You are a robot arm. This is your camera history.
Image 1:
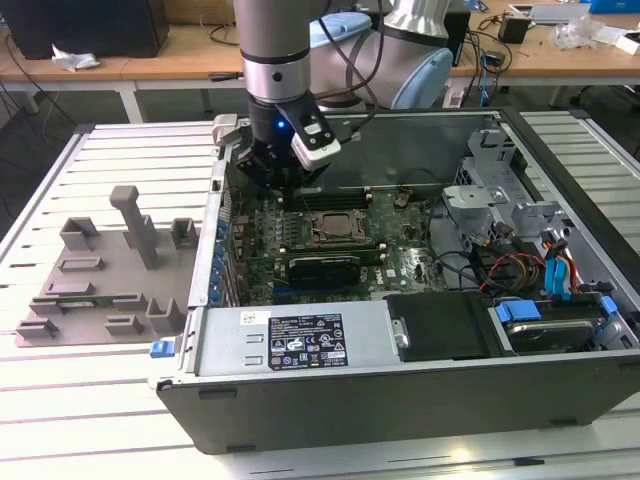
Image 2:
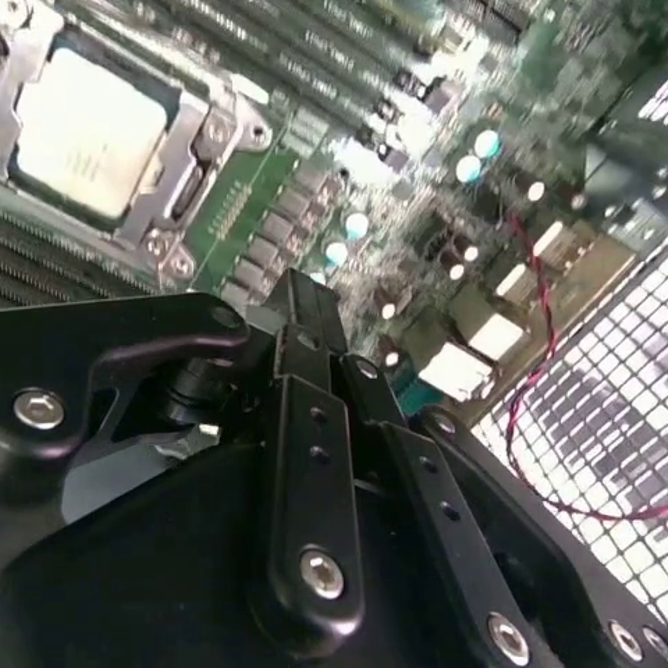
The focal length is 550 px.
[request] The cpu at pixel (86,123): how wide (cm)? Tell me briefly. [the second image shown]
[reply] Just about 4.5 cm.
